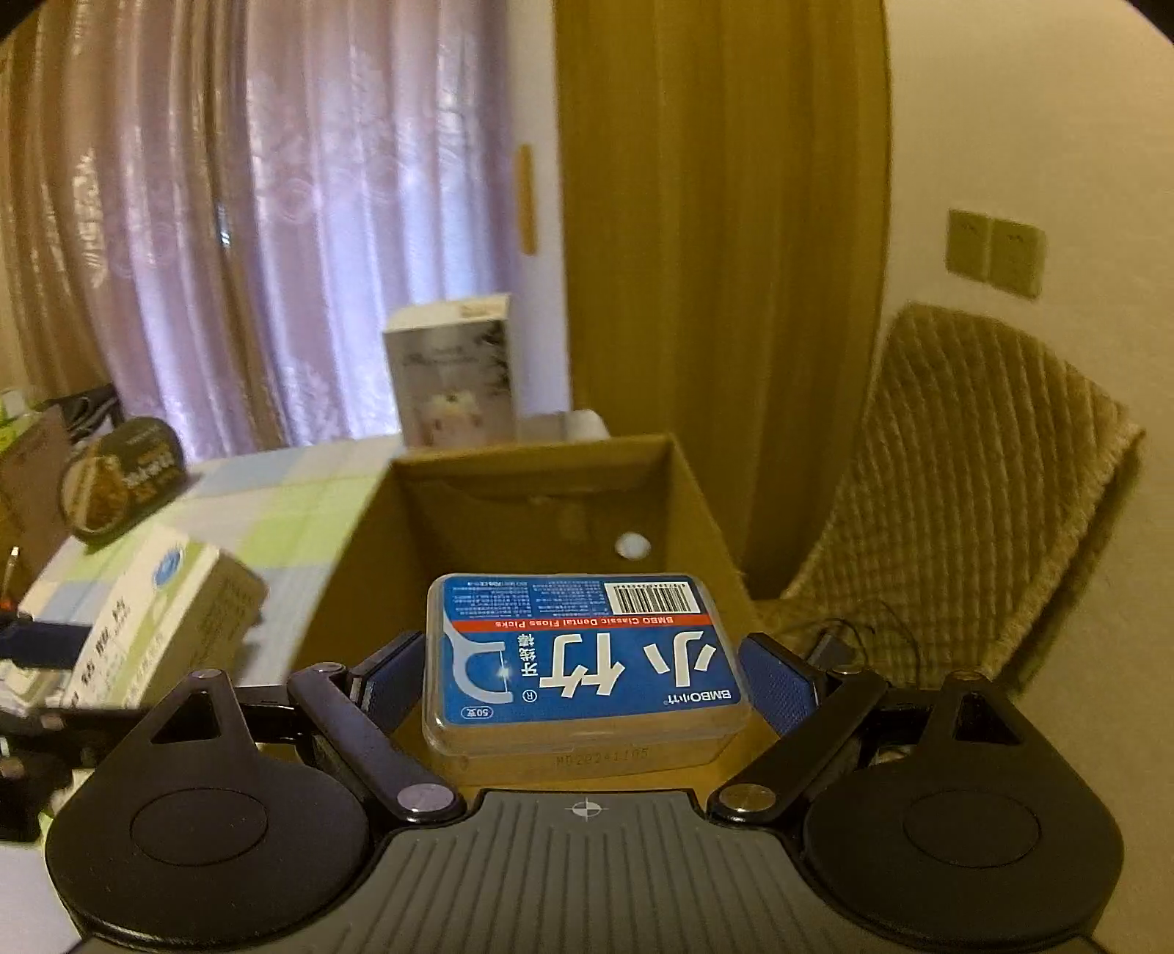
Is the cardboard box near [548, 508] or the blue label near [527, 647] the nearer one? The blue label
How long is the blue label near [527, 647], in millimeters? 61 millimeters
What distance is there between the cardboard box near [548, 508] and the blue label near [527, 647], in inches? 11.9 inches
